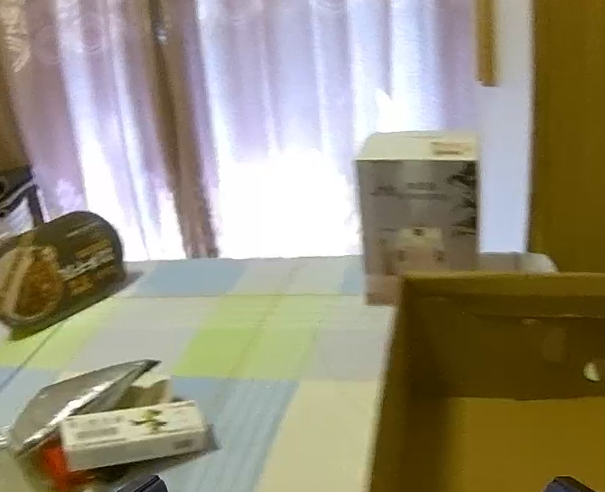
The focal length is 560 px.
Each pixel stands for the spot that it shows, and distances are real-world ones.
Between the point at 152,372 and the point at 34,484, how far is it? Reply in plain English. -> My estimate is 20.0 cm.
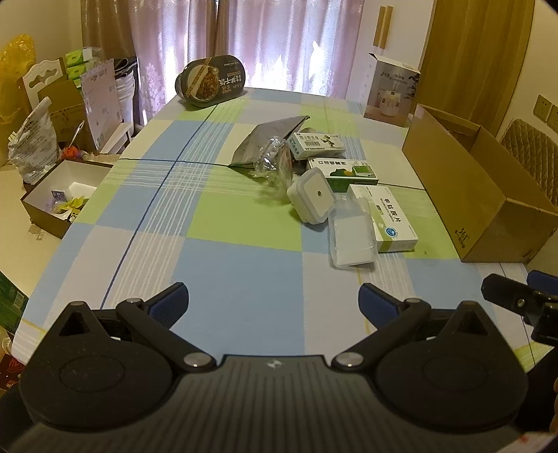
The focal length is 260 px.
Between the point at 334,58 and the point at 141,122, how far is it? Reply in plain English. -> My estimate is 134.9 cm.
